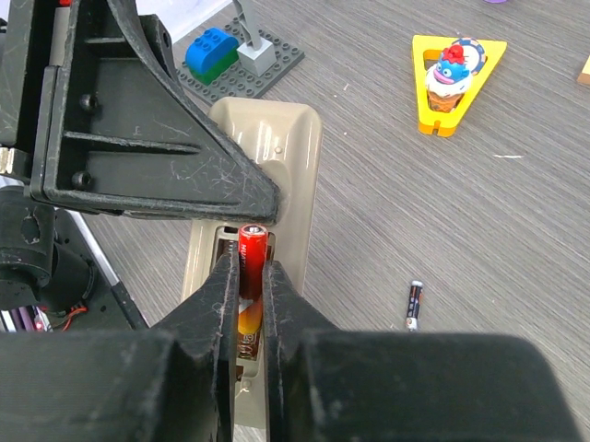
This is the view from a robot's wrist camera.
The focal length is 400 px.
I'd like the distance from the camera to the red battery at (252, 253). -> Approx. 13.5 centimeters
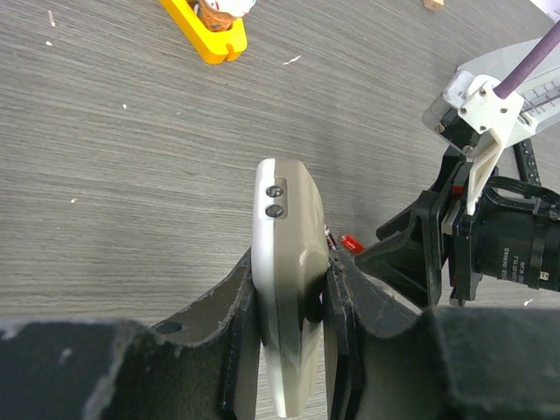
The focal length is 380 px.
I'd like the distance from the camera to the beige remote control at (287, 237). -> Approx. 10.6 centimeters
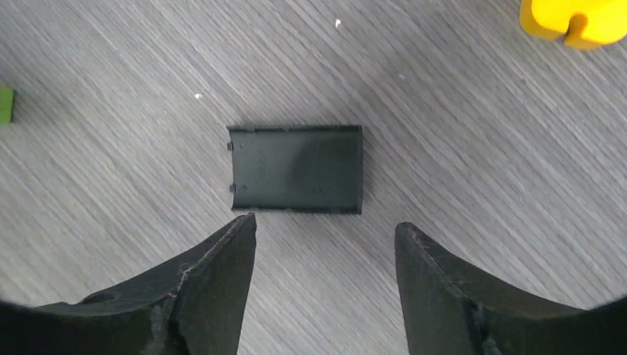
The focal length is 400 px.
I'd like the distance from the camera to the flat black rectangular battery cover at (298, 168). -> Approx. 18.1 centimeters
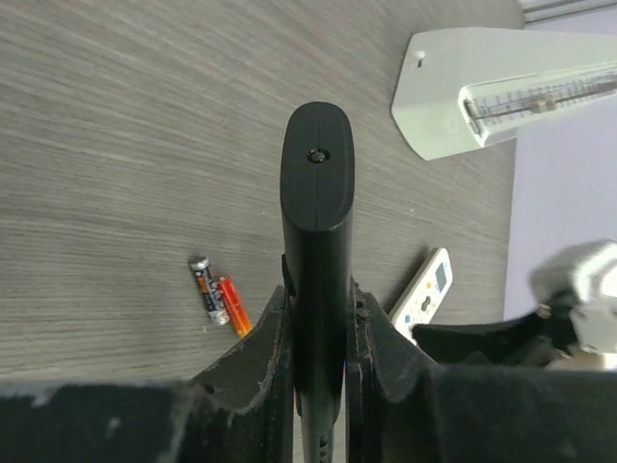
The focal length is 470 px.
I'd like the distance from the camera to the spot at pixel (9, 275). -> Approx. 20.3 centimeters
